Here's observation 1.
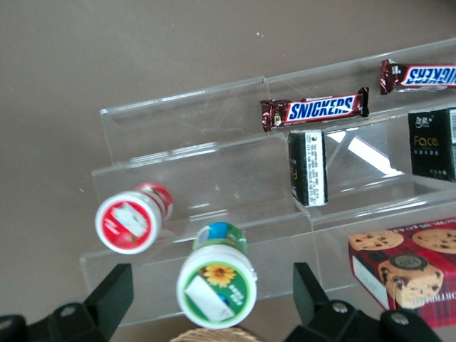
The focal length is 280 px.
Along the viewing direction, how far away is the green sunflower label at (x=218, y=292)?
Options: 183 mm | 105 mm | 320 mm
183 mm
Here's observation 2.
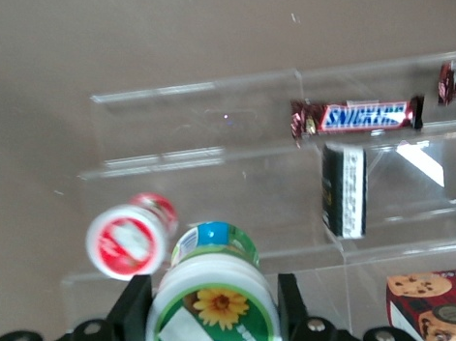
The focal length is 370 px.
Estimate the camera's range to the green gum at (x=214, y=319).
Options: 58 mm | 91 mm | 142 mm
142 mm
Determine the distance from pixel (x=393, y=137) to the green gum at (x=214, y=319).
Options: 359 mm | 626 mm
359 mm
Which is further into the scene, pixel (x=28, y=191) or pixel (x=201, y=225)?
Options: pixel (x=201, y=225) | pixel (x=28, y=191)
pixel (x=28, y=191)
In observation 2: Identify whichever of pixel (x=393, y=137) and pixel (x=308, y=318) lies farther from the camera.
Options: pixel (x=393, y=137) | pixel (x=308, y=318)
pixel (x=393, y=137)
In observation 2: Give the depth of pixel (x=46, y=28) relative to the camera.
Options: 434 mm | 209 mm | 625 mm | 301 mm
434 mm
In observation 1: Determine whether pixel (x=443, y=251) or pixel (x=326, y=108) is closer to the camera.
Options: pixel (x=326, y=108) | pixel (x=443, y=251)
pixel (x=443, y=251)
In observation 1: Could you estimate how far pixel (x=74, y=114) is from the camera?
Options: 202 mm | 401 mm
401 mm
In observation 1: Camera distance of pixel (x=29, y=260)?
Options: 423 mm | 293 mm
423 mm
